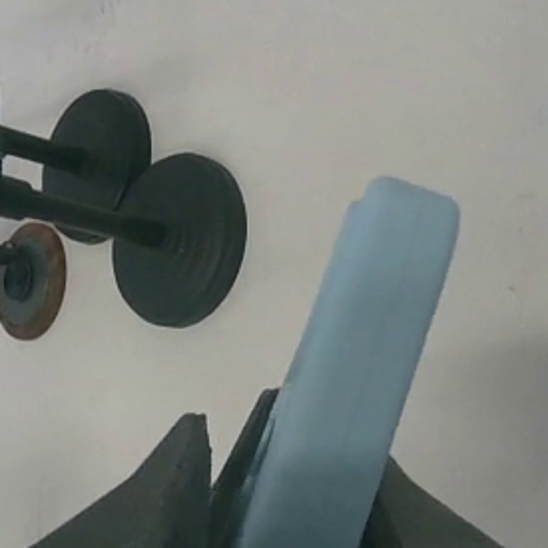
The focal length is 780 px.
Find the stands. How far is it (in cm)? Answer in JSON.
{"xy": [120, 192], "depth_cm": 53.6}
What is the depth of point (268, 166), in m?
0.47
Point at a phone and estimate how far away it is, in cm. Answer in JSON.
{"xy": [345, 431], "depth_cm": 9.2}
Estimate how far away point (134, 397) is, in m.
0.53
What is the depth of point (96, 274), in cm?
56.7
